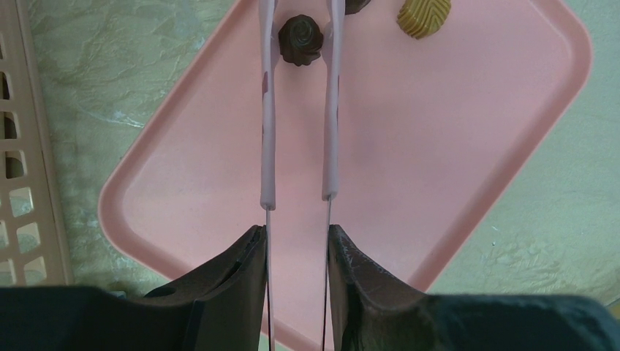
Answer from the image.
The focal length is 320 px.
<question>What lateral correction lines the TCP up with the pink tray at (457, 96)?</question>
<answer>Right 0.109 m.</answer>
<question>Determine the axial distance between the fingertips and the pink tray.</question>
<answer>0.111 m.</answer>
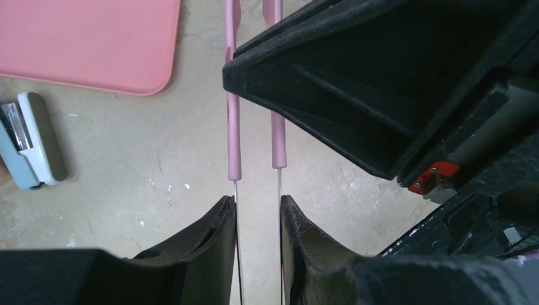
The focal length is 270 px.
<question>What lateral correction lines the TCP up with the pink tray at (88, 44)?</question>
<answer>Left 0.209 m.</answer>
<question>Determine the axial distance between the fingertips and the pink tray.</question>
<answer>0.229 m.</answer>
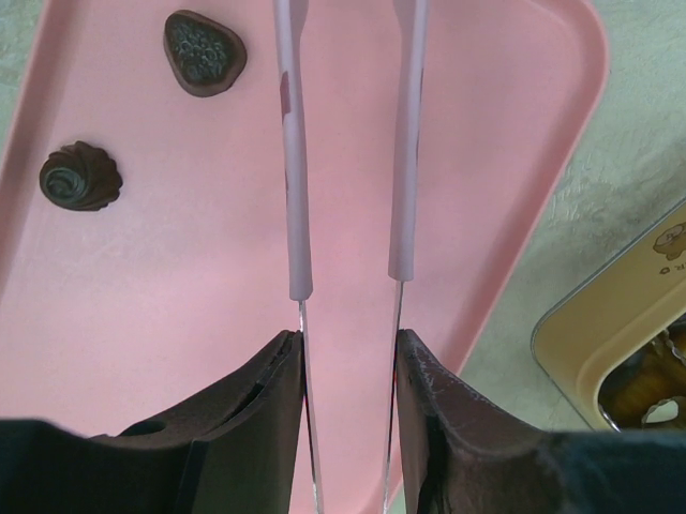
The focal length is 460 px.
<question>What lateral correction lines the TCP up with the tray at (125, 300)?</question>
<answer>Left 0.108 m.</answer>
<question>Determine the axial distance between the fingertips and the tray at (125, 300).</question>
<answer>0.049 m.</answer>
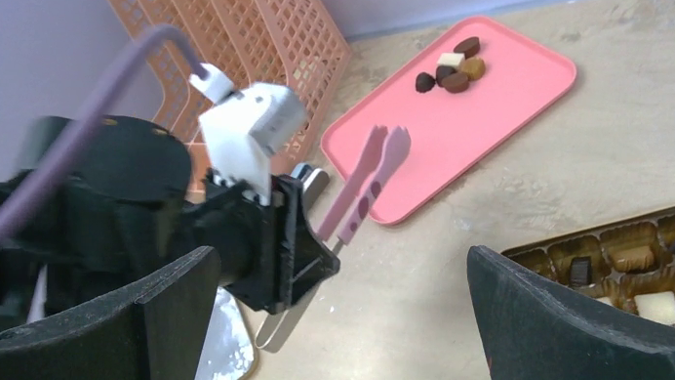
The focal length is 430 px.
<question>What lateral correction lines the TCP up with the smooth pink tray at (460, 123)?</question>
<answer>Right 0.149 m.</answer>
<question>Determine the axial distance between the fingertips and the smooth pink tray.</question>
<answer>0.347 m.</answer>
